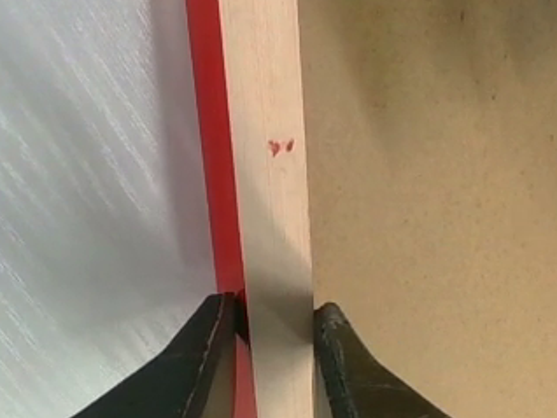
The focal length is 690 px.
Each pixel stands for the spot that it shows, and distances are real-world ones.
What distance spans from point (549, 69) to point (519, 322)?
70mm

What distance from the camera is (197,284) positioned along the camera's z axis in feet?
0.494

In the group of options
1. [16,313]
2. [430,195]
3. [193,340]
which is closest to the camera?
[193,340]

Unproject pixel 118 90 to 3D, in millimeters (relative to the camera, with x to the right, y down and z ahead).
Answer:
(-31, -23, 132)

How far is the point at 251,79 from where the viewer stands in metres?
0.124

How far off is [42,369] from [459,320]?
4.20 inches

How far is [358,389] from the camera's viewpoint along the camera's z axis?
0.311 ft

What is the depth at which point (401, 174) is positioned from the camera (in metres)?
0.163

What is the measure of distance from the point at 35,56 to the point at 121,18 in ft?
0.057

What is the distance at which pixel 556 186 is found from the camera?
18.3 centimetres

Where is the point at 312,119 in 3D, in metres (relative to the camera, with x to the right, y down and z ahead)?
(0.007, -0.019, 0.151)

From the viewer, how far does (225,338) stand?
128 millimetres

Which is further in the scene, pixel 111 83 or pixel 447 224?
pixel 447 224

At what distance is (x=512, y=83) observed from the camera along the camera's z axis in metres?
0.168

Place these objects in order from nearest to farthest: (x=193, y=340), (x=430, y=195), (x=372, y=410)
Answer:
(x=372, y=410), (x=193, y=340), (x=430, y=195)

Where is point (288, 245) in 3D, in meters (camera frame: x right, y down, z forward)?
(0.002, 0.007, 0.135)

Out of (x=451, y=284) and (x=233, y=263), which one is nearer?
(x=233, y=263)

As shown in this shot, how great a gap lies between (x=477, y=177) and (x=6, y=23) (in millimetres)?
113

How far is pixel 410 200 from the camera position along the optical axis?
0.547ft

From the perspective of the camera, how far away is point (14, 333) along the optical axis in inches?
5.43

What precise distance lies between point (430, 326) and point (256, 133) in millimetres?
82

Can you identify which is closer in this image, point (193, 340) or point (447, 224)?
point (193, 340)

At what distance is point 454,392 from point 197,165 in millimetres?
101
